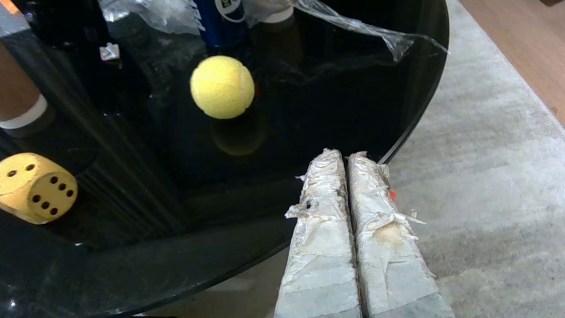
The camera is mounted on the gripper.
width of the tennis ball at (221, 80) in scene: 6.4cm
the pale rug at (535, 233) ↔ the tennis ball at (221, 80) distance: 70.7cm
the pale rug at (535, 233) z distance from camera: 71.7cm
